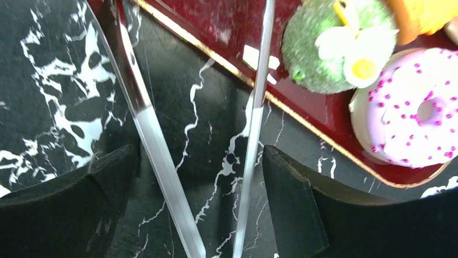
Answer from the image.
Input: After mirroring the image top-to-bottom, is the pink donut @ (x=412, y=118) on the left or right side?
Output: right
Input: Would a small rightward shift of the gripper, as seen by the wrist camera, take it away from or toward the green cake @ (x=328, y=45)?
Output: toward
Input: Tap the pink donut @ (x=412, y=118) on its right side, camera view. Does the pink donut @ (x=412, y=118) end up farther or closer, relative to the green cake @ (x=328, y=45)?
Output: closer
